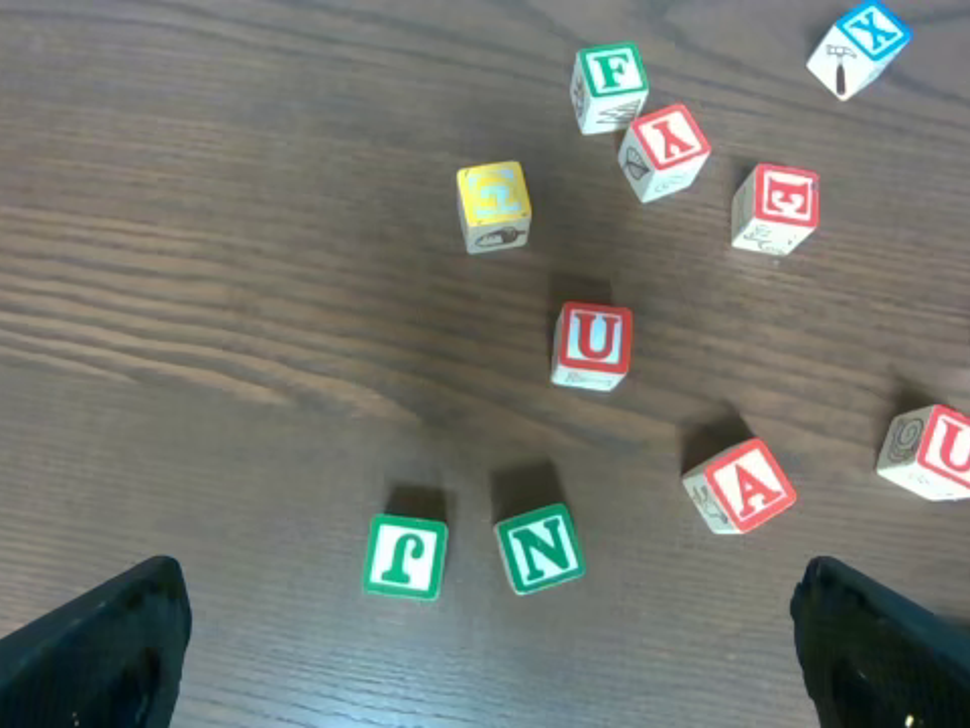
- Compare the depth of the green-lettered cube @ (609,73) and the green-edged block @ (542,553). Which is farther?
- The green-lettered cube
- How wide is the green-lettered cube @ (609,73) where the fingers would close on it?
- 3.7 cm
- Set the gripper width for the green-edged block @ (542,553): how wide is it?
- 3.0 cm
